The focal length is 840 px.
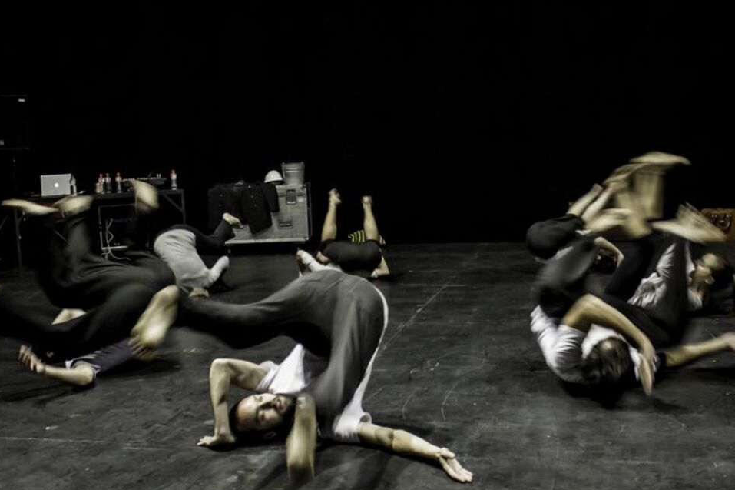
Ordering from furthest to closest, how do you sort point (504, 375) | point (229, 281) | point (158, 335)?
1. point (229, 281)
2. point (504, 375)
3. point (158, 335)

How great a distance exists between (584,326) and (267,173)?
649 cm

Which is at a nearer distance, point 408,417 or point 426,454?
point 426,454

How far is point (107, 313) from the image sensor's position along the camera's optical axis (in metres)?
4.24

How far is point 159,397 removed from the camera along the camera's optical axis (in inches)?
163

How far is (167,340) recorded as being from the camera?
530cm

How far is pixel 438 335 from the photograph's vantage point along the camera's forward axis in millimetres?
5178

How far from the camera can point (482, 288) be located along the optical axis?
22.2 ft

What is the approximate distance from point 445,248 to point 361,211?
118 centimetres

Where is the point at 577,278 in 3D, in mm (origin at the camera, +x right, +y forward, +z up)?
(1019, 4077, -161)

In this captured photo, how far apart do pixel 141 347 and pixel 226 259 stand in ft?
13.7

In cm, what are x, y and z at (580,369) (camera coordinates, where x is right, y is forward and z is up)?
(98, 388, -58)

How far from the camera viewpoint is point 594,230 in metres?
4.48

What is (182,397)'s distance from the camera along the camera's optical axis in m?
4.12

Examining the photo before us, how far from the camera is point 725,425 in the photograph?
134 inches

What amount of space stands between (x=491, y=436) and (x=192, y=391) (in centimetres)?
160

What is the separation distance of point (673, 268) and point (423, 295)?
8.94ft

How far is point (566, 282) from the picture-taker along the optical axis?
407 centimetres

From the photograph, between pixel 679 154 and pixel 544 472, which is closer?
pixel 544 472

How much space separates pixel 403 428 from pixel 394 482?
2.01 ft

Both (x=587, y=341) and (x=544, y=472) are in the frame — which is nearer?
(x=544, y=472)

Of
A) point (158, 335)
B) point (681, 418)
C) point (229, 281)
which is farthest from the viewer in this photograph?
point (229, 281)

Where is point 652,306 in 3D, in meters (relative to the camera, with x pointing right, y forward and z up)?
(1.42, 4.17, -0.31)
